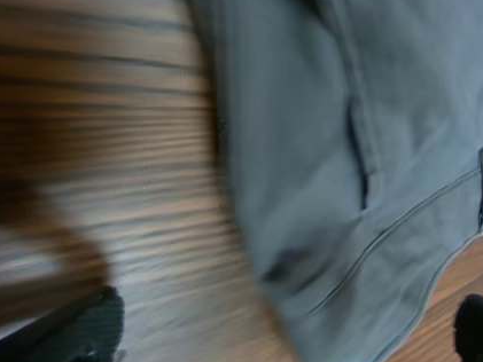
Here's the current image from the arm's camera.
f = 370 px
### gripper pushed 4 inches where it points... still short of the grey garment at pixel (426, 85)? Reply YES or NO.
NO.

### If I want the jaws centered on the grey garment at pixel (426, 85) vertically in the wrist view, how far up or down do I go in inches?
Up 1.6 inches.

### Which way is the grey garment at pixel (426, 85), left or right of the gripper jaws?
Right.

